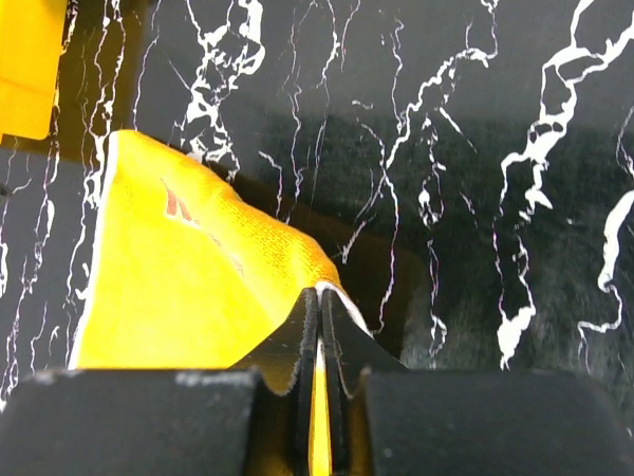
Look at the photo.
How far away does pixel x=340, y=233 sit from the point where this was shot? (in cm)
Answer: It's about 25.1 centimeters away.
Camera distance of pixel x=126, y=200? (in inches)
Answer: It's roughly 12.1 inches from the lens.
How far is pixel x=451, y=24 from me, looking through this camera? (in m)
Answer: About 0.227 meters from the camera.
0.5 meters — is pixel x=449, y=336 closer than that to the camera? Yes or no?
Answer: yes
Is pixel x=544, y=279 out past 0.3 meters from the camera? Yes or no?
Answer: no
